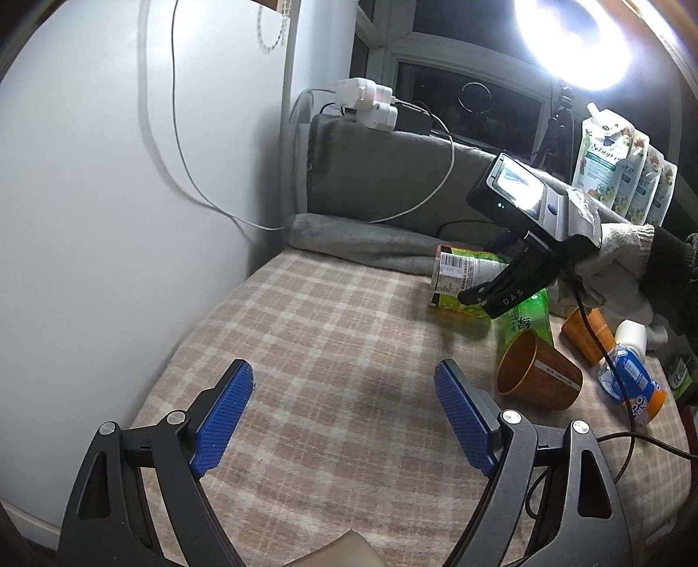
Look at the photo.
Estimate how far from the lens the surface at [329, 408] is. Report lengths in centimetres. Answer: 20.5 cm
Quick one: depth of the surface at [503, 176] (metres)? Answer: 0.172 m
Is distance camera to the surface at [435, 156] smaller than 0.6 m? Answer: yes
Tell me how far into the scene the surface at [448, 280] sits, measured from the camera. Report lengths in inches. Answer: 11.1 in
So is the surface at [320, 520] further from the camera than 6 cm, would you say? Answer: yes
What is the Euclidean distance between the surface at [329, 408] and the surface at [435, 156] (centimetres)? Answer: 34.0 cm
